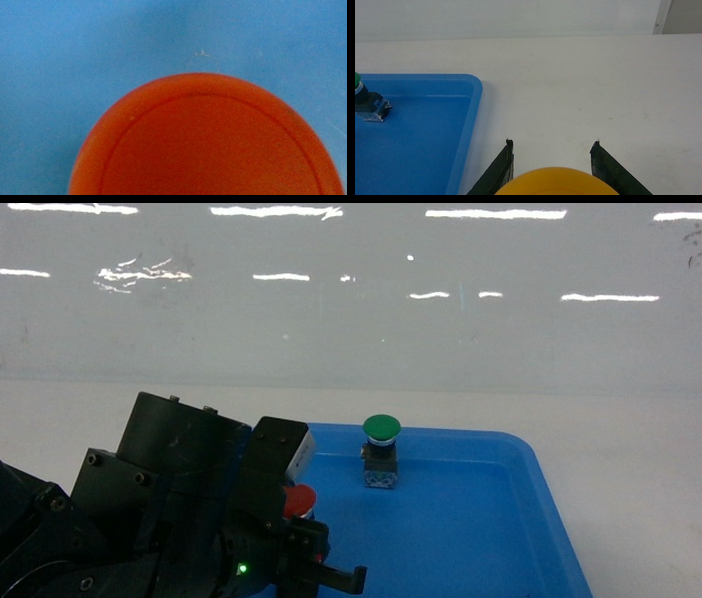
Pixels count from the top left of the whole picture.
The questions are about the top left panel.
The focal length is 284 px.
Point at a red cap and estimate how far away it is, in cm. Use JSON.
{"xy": [209, 173], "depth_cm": 6.4}
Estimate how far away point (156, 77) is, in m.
0.129
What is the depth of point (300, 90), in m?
0.138
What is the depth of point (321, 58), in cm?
14.5
